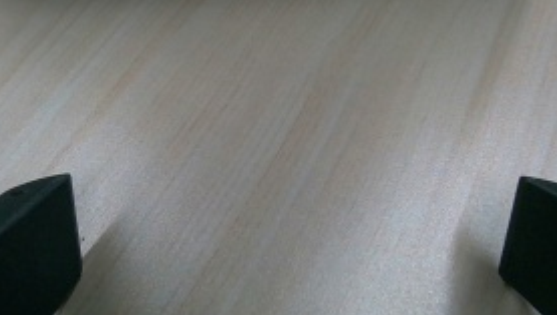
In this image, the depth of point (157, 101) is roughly 114 millimetres.
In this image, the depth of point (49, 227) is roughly 73 millimetres.
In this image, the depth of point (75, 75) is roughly 116 millimetres.
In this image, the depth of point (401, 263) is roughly 99 millimetres.
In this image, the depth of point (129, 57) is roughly 120 millimetres.
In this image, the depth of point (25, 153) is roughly 104 millimetres.
